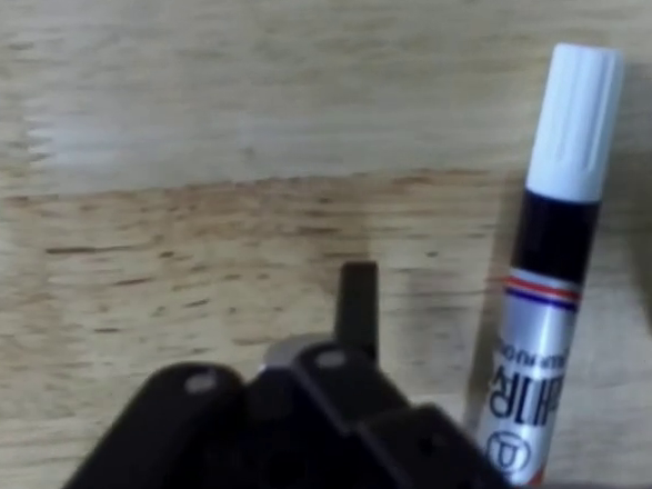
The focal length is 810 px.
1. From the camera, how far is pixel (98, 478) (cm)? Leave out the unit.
9.9
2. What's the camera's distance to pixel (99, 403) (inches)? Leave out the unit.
7.5
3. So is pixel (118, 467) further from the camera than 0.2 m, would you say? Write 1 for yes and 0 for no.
0
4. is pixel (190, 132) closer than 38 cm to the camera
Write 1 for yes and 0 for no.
1
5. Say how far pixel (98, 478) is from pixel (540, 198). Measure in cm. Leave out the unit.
9.3
